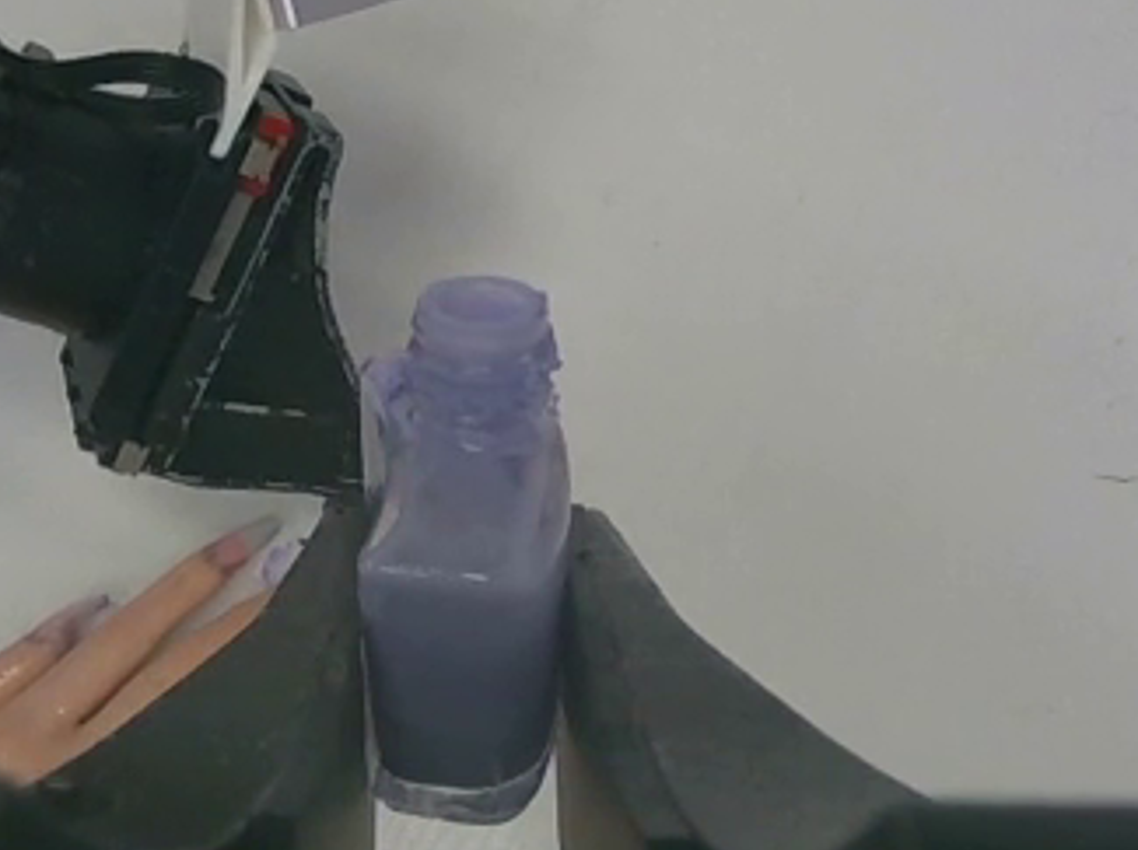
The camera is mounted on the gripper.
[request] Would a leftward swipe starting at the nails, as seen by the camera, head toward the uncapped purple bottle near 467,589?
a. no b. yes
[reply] a. no
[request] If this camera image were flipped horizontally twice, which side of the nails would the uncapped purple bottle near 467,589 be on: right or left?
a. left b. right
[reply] b. right
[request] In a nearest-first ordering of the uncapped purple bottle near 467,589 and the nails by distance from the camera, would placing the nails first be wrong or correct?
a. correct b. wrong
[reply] b. wrong
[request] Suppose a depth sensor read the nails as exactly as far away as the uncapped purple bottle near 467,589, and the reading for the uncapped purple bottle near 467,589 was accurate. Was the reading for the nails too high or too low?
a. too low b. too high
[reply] a. too low
